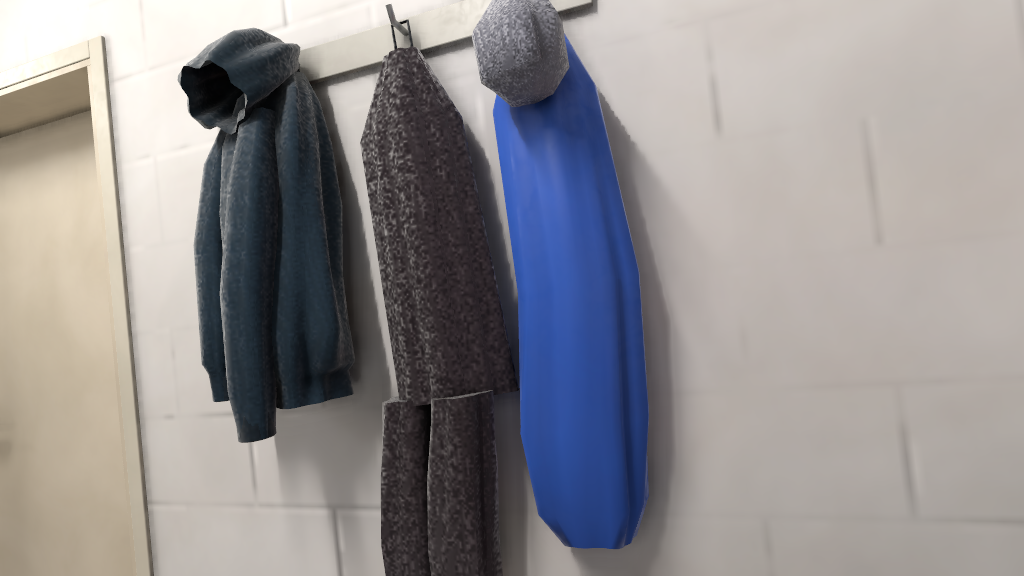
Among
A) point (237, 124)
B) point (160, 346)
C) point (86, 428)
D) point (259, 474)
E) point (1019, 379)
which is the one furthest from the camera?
point (86, 428)

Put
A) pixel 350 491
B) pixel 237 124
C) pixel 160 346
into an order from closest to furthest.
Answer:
1. pixel 237 124
2. pixel 350 491
3. pixel 160 346

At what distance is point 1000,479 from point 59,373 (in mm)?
2166

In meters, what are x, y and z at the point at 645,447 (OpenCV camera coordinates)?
(0.205, 0.245, 0.802)

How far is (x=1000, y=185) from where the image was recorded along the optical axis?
720mm

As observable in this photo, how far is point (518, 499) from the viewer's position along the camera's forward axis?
0.94 metres

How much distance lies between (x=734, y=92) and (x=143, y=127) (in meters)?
1.27

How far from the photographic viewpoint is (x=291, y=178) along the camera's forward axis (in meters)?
0.91

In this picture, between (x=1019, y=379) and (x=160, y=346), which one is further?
(x=160, y=346)

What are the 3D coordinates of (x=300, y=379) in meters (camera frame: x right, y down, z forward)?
(-0.370, 0.160, 0.912)

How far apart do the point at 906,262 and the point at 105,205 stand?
1620 mm

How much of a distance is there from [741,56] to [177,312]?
1.25 metres

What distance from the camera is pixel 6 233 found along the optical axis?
159.9 centimetres

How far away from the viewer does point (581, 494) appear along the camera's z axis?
806 millimetres

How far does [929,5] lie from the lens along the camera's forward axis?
0.74 m

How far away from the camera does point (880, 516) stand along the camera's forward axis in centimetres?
76.8

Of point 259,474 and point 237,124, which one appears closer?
point 237,124

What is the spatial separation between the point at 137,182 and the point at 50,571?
1246 millimetres

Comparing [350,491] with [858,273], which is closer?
[858,273]

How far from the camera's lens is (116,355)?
123.6 centimetres

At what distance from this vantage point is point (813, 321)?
79.2 cm

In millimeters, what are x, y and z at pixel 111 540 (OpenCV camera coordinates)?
(-1133, 714, 1473)

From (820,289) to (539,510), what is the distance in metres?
0.56
